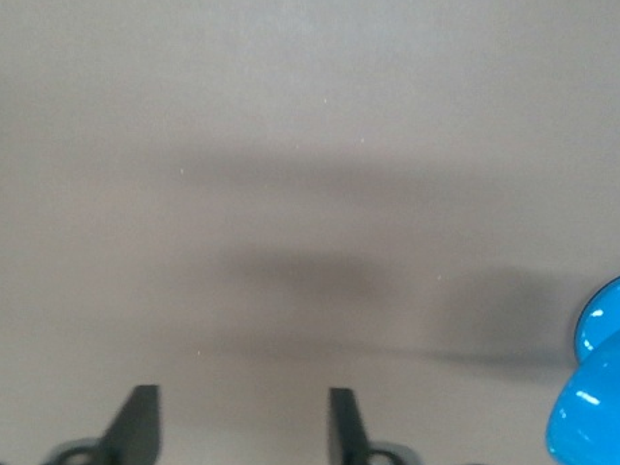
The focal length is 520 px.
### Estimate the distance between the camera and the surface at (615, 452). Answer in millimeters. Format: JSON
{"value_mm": 295}

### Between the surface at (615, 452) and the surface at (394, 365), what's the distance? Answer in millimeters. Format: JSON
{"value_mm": 260}

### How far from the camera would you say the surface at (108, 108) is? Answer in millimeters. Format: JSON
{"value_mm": 468}

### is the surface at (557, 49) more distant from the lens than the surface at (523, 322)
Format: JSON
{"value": false}

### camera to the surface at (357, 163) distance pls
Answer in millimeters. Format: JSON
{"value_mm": 483}

